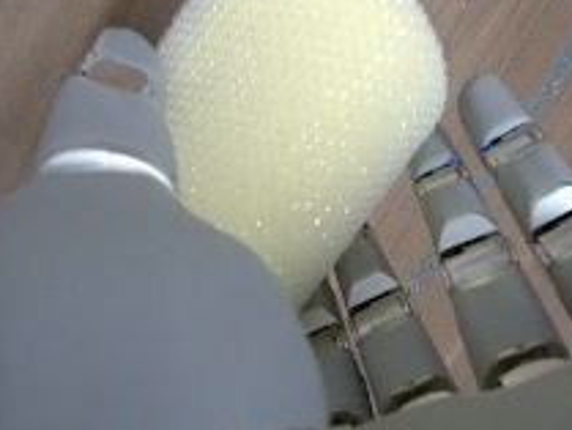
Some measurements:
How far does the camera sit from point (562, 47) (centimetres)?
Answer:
34.8 cm
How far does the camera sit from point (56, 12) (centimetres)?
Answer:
21.5 cm
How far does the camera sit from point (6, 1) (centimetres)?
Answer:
20.7 cm
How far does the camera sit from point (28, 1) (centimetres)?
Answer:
21.0 cm
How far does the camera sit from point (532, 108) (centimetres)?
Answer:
36.2 cm
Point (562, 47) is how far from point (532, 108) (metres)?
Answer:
0.034 m
